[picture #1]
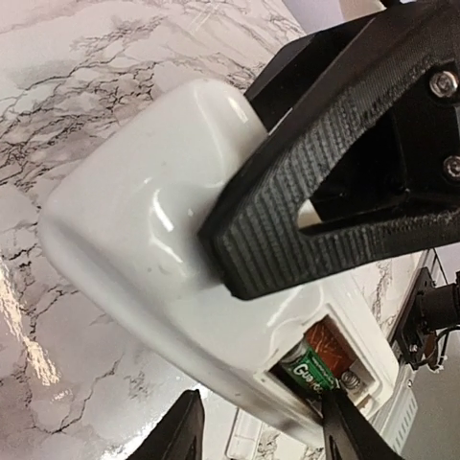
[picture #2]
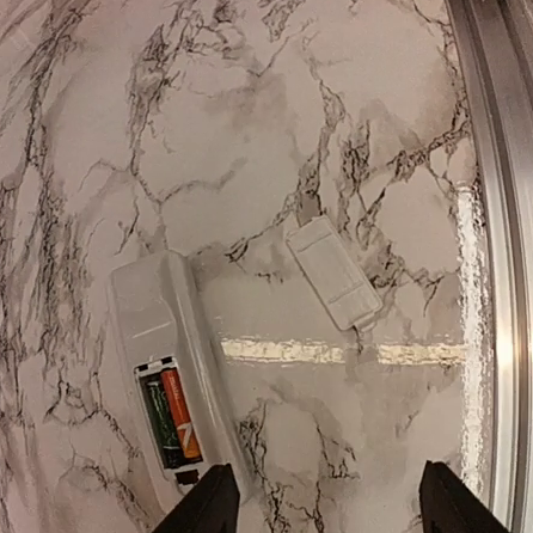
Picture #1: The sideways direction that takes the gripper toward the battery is right.
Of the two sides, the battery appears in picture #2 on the left.
